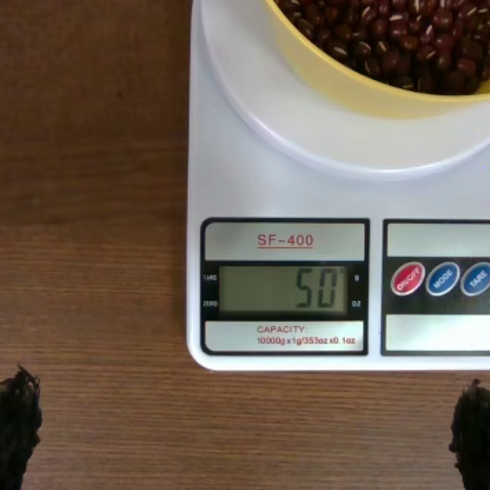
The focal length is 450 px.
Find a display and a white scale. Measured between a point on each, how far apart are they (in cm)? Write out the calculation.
Display: at (261, 289), depth ≈ 18.3 cm
White scale: at (371, 222), depth ≈ 18.3 cm
Offset in the image plane ≈ 5.2 cm
Depth offset = 18.3 - 18.3 = 0.0 cm
Distance = √(offset in the image plane² + depth offset²) = √(5.2² + 0.0²) = 5.2 cm
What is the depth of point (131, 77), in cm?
21.0
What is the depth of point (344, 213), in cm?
18.3
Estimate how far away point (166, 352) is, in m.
0.20
